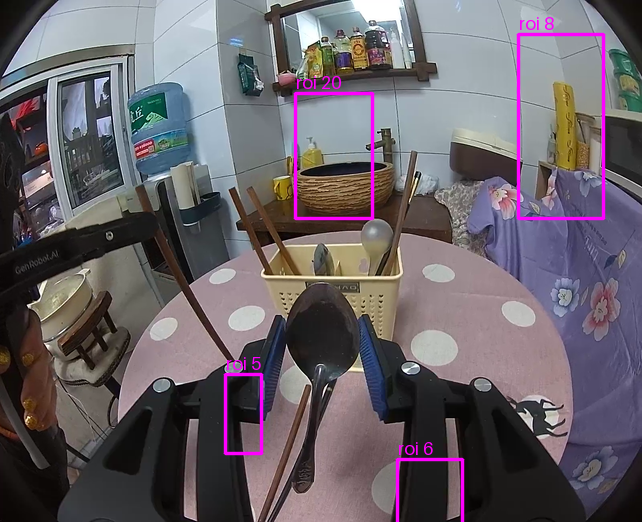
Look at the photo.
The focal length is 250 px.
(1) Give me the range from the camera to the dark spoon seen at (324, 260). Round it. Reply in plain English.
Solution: In camera coordinates, the dark spoon seen at (324, 260) has a depth of 10 inches.
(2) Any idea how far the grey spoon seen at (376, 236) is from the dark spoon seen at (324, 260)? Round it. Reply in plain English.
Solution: A straight line from the grey spoon seen at (376, 236) to the dark spoon seen at (324, 260) would be 3 inches long.
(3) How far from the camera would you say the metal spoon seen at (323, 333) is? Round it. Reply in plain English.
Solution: The metal spoon seen at (323, 333) sits 4 inches from the camera.
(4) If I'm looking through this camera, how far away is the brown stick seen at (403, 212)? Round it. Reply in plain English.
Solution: Along the camera's viewing axis, the brown stick seen at (403, 212) is 10 inches out.
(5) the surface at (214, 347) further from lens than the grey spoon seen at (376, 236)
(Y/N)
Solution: Y.
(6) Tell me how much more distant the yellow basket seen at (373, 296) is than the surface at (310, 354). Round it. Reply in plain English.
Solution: The camera's distance to the yellow basket seen at (373, 296) is greater than its distance to the surface at (310, 354) by 5 inches.
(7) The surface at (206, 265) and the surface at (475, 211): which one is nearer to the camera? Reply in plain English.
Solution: Between the surface at (206, 265) and the surface at (475, 211), the lens is nearest to the surface at (475, 211).
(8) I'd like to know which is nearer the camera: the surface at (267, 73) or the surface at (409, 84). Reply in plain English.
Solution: Between the surface at (409, 84) and the surface at (267, 73), the nearer to the camera turns out to be the surface at (409, 84).
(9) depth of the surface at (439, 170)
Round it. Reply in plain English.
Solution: The surface at (439, 170) has a depth from the camera of 39 inches.
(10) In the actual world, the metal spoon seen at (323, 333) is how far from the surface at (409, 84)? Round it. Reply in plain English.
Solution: From the metal spoon seen at (323, 333) to the surface at (409, 84) it is 45 inches.
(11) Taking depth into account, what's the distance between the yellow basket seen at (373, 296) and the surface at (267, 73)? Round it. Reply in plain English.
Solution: Going straight from the yellow basket seen at (373, 296) to the surface at (267, 73) covers 49 inches.
